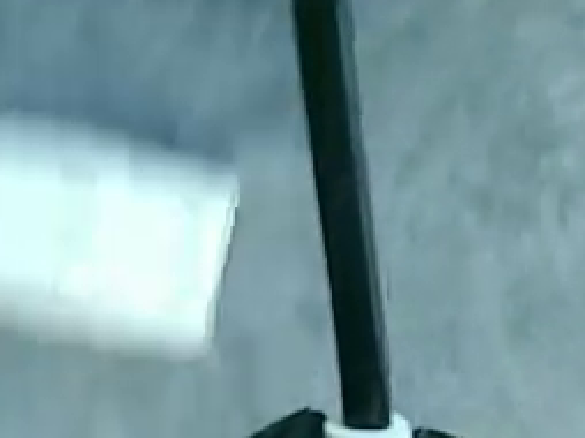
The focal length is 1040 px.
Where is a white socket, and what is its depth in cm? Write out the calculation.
Position in the image: (84, 233)
Endpoints: (57, 339), (95, 128)
Size in pixels = sqrt((95 - 57)^2 + (339 - 128)^2) = 214 px
Physical size: about 4.7 cm
Distance = focal length * physical size / size in pixels = 1040 * 4.7 / 214 = 22.8 cm
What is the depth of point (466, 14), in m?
0.24
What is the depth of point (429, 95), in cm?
24.2
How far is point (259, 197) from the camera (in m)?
0.23
